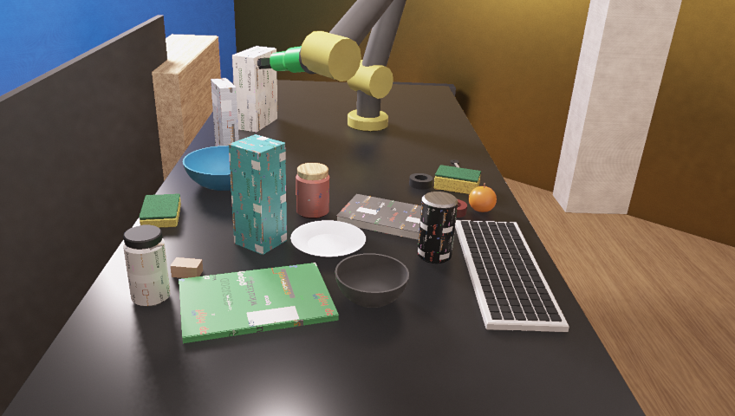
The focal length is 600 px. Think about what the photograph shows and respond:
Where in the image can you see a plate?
[328,238]

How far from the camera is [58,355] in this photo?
2.791 ft

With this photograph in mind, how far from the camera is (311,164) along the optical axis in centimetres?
127.0

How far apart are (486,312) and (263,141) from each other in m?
0.492

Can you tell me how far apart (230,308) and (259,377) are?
6.26 inches

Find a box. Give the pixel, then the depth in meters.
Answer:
[258,192], 1.072 meters

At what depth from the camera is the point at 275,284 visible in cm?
101.7

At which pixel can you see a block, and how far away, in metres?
(186,268), 1.034 metres

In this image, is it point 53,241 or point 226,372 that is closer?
point 226,372

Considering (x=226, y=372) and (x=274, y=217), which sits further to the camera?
(x=274, y=217)

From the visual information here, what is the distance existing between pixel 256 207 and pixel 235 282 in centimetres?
14.6

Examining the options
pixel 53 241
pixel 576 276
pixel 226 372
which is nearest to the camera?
pixel 226 372

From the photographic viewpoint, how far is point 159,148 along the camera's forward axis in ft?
7.271

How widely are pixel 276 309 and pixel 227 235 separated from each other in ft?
0.954

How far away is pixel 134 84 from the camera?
1930mm

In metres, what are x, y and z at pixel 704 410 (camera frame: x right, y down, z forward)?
(1.109, 0.666, 1.981)

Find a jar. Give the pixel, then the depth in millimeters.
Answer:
(312, 191), 1235 millimeters

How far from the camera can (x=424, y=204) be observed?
1.089m

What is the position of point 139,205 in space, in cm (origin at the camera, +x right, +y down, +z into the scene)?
(-76.0, -0.7, 200.3)

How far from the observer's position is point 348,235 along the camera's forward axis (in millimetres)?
1193

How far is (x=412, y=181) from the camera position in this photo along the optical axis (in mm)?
1438
